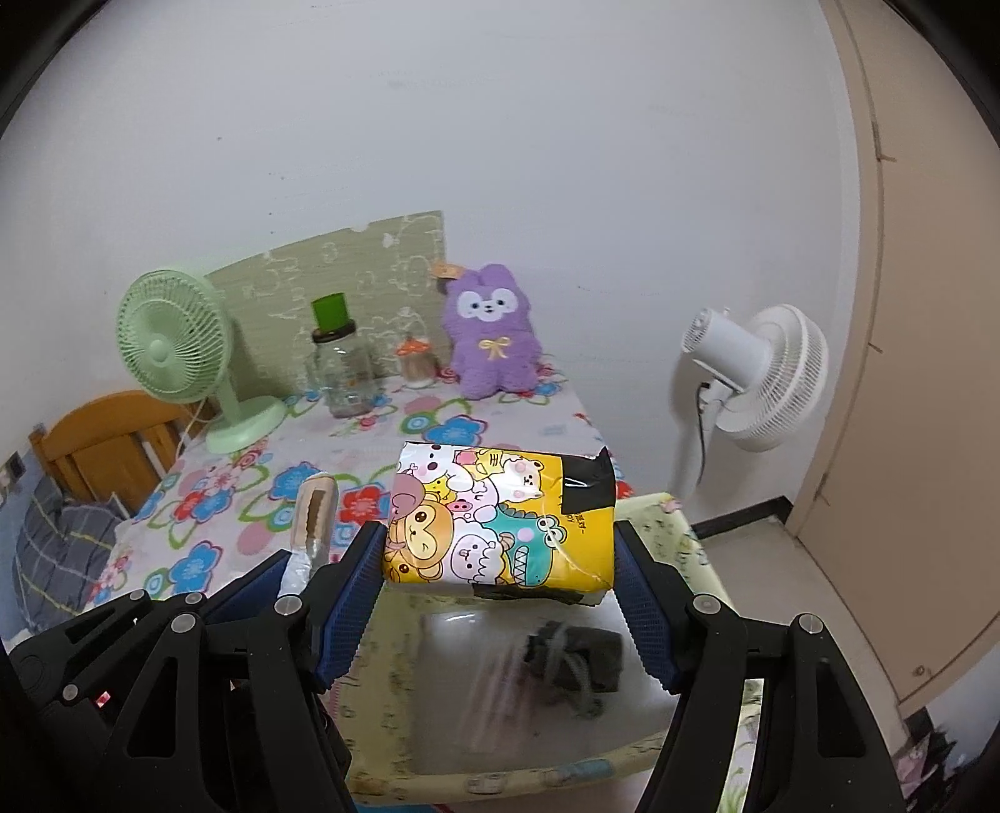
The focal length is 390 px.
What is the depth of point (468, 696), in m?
0.204
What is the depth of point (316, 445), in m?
0.514
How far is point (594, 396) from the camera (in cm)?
77.1
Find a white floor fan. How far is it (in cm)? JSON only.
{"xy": [769, 368], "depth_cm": 53.7}
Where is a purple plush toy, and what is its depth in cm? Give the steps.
Position in the image: (498, 351)
Endpoints: (452, 340), (530, 323)
Size in pixels = √((530 − 452)² + (340 − 323)²) = 80 px
True size ≈ 12.1 cm
Distance = focal length × true size / size in pixels = 390 × 12.1 / 80 = 59.0 cm
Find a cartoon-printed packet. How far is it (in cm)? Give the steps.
Position in the image: (487, 523)
Endpoints: (389, 519), (612, 527)
Size in pixels = √((612 − 389)² + (527 − 519)²) = 223 px
True size ≈ 6.7 cm
Distance = focal length × true size / size in pixels = 390 × 6.7 / 223 = 11.7 cm
